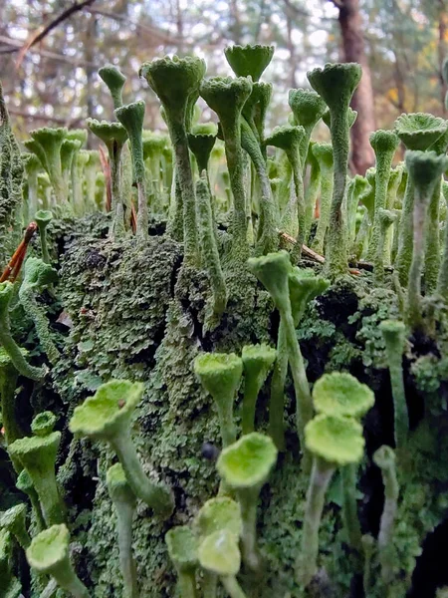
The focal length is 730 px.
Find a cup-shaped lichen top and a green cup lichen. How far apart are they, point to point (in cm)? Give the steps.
Cup-shaped lichen top: pixel (107, 410), depth ≈ 5.5 cm
Green cup lichen: pixel (338, 107), depth ≈ 6.4 cm
Gap in the image plane ≈ 3.1 cm
Depth gap = 6.4 − 5.5 = 0.9 cm
Straight-line distance = √(gap in the image plane² + depth gap²) = √(3.1² + 0.9²) = 3.2 cm
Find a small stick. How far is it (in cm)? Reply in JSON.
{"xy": [312, 252], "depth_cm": 7.4}
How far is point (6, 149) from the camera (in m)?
0.08
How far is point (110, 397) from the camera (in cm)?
5.6
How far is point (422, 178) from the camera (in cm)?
5.5
